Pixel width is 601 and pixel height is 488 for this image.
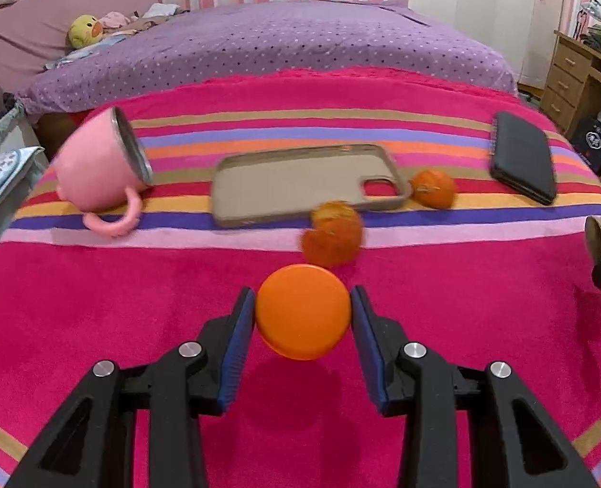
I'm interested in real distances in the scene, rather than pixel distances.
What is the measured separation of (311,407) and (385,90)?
331 millimetres

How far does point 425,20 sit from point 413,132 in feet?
4.545

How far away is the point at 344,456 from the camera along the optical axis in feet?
0.364

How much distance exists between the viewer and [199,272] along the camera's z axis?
0.179m

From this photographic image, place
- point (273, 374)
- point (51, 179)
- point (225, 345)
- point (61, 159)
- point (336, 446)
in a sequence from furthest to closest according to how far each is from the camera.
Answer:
point (51, 179) > point (61, 159) > point (273, 374) > point (336, 446) > point (225, 345)

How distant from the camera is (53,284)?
164mm

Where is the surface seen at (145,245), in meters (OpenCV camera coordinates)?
(-0.111, 0.003, 0.191)

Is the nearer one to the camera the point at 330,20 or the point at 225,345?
the point at 225,345

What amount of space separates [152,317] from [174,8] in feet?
9.479

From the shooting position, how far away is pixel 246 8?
53.13 inches

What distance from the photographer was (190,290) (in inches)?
6.70

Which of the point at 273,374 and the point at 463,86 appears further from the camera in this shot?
the point at 463,86

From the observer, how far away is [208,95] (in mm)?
311

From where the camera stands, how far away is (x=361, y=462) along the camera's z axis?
0.108m

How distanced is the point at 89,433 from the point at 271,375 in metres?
0.104

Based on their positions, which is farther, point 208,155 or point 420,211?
point 208,155

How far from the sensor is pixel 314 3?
1.444 m

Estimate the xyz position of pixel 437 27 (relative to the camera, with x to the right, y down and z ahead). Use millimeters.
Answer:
(623, -955, 955)

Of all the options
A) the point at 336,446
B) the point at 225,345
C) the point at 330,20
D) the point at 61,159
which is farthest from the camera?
the point at 330,20

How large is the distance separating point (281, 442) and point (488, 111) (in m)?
0.417

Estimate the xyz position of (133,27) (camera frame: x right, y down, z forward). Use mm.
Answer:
(-1072, -1345, 1272)

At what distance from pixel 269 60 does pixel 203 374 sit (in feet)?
3.027

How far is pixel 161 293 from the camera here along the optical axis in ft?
0.552
